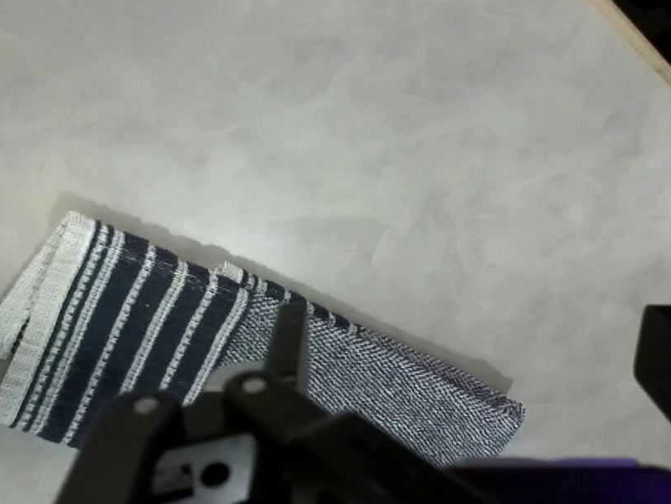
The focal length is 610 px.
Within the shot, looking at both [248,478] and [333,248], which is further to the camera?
[333,248]

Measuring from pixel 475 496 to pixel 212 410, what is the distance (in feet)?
0.18

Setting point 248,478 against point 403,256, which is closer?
point 248,478

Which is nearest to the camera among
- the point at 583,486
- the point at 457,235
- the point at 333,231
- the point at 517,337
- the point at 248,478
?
the point at 583,486

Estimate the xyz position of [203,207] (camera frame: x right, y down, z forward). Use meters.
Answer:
(-0.077, -0.026, 0.362)

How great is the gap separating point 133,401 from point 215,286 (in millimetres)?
255

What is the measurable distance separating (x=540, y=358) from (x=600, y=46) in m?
0.25

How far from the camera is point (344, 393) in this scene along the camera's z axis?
421 millimetres

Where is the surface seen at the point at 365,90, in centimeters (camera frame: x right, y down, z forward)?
(1.8, -9.5, 36.1)

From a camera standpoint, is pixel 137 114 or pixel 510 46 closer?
pixel 137 114

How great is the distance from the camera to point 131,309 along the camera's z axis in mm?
355

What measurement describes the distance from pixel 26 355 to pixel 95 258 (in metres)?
0.07

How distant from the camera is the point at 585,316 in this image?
507mm

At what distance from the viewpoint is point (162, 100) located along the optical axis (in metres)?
0.33

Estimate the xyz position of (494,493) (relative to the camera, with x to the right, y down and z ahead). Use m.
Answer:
(0.022, 0.034, 0.085)

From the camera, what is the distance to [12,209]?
1.088ft

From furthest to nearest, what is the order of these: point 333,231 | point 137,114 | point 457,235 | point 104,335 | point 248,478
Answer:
1. point 457,235
2. point 333,231
3. point 104,335
4. point 137,114
5. point 248,478

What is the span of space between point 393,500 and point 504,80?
352mm

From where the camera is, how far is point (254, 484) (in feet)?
0.38

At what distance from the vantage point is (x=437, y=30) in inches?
14.07

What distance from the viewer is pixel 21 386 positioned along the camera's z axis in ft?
1.16

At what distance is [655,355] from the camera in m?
0.15

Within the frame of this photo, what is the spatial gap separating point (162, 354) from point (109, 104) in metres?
0.15
